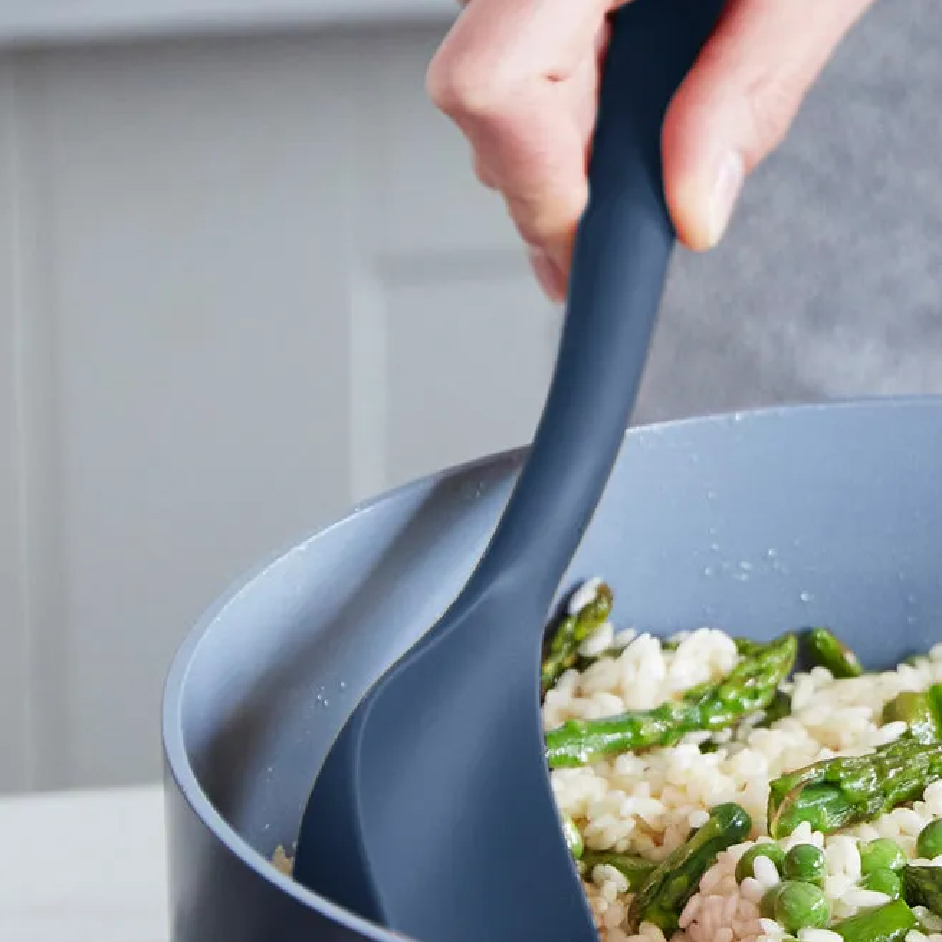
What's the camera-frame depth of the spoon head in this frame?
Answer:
0.781 m
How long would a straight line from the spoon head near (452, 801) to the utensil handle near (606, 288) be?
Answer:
0.132 m
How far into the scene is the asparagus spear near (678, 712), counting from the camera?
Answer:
0.884 m
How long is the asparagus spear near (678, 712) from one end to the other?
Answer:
0.061 m
